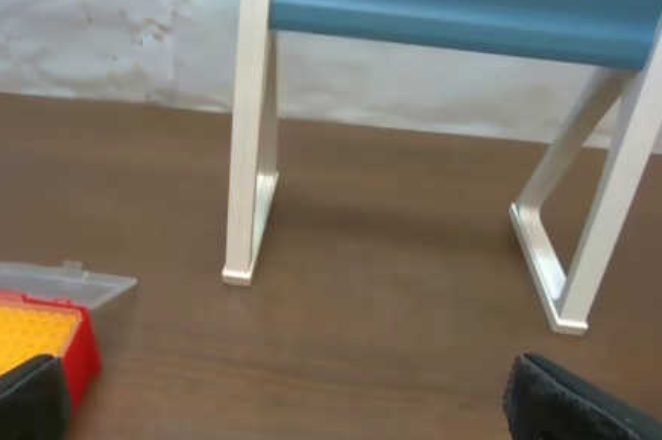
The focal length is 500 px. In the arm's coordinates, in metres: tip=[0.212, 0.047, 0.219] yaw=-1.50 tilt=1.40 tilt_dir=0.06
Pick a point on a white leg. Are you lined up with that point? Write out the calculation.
White leg: pixel (567, 295)
Where the gripper would land, going straight down: below the picture
Error right in the picture ≈ 0.241 m
Error up in the picture ≈ 0.223 m
Picture right, in the arm's axes = (cos(yaw), sin(yaw)) = (cos(-1.50), sin(-1.50)) = (0.071, -0.997)
Picture up, in the arm's axes = (-sin(yaw), cos(yaw)) = (0.997, 0.071)
Move = error right × picture right + error up × picture up = 0.241 × (0.071, -0.997) + 0.223 × (0.997, 0.071) = (0.239, -0.224) m
New position = tip + move = (0.212, 0.047) + (0.239, -0.224) = (0.451, -0.177) m
Distance to move = √(0.239² + (-0.224)²) = 0.328 m
Lined up (within 0.02 m)? 0.328 ≥ 0.02, so no
